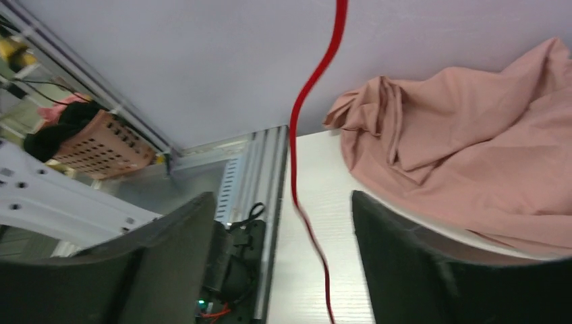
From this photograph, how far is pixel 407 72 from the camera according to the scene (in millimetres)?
476

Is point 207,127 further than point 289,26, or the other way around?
point 207,127

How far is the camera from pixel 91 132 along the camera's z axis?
2.038 feet

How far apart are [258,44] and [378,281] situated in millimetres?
437

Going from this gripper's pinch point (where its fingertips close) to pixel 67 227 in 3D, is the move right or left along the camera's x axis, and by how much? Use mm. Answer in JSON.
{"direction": "left", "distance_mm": 194}

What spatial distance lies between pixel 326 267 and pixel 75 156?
2.094ft

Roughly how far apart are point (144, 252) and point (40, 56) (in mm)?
590

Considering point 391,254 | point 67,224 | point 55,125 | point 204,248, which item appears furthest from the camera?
point 55,125

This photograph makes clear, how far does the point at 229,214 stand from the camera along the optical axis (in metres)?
0.529

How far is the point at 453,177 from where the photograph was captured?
37.2 centimetres

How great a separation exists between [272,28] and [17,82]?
45.4 cm

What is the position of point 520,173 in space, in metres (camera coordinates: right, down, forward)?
(0.266, 0.012, 0.325)

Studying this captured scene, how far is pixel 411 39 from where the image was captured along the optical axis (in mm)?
431

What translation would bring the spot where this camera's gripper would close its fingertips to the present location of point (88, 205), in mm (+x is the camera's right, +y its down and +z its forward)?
(-184, 23, 124)

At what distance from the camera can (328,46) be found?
0.441 meters

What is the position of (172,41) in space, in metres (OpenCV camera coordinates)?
(-0.185, -0.201, 0.478)

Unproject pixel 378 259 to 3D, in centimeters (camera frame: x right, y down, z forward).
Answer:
(3.5, 3.6, 10.8)

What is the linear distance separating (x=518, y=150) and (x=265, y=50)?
370 mm

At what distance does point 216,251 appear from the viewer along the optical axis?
341 millimetres

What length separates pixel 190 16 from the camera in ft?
1.445

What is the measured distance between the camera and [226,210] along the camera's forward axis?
0.537 m

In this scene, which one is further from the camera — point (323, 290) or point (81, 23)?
point (81, 23)

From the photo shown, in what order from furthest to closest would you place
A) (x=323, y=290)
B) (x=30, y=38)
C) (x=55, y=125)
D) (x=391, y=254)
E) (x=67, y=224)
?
(x=55, y=125) → (x=30, y=38) → (x=323, y=290) → (x=67, y=224) → (x=391, y=254)

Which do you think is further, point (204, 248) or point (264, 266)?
point (264, 266)

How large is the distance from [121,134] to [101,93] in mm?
131

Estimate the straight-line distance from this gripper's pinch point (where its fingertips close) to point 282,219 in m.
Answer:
0.337

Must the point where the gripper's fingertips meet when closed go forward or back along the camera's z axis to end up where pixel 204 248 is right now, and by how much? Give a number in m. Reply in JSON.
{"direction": "back", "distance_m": 0.022}
